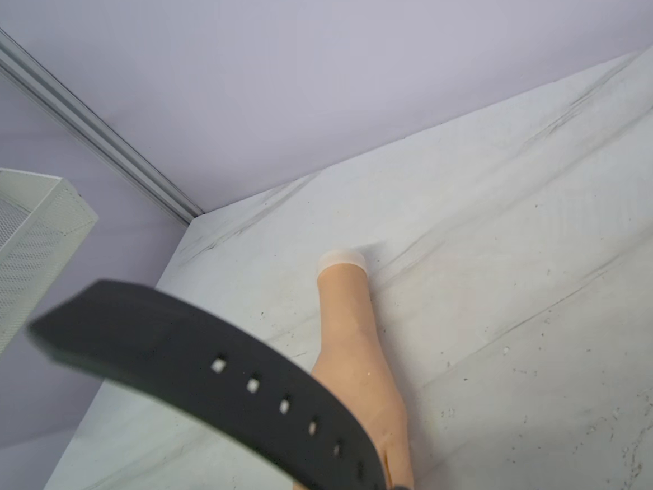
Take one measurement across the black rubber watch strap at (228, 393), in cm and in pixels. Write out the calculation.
Actual size ≈ 6.7 cm
Endpoints: (73, 298), (384, 489)
Size in pixels = sqrt((384 - 73)^2 + (489 - 298)^2) = 365 px
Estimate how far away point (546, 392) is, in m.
0.232
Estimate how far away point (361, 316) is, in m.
0.305
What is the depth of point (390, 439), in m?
0.236
